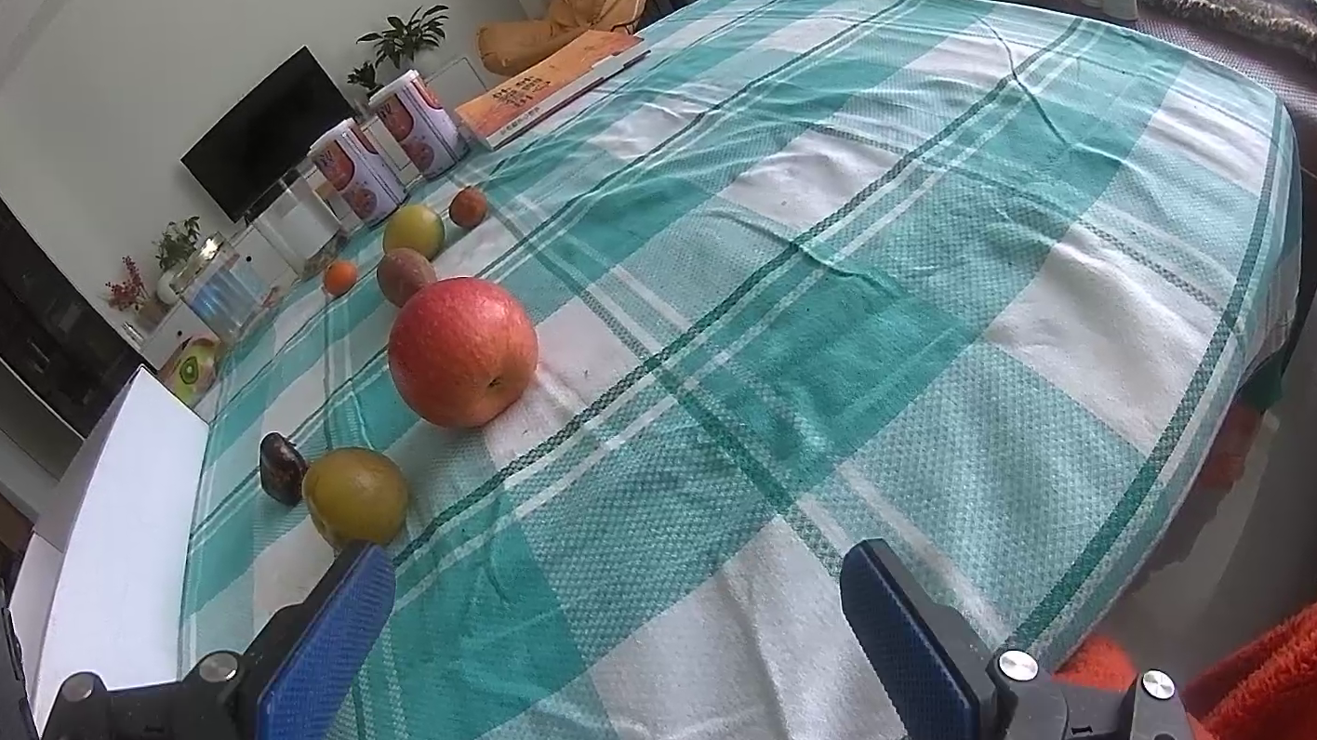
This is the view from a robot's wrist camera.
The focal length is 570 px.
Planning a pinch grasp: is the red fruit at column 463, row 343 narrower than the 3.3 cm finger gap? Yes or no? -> No.
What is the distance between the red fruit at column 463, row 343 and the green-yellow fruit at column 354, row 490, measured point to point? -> About 7.9 cm, straight-line.
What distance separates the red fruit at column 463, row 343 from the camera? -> It's about 22.7 cm away.
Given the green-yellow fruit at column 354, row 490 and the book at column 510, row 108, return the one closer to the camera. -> The green-yellow fruit is closer.
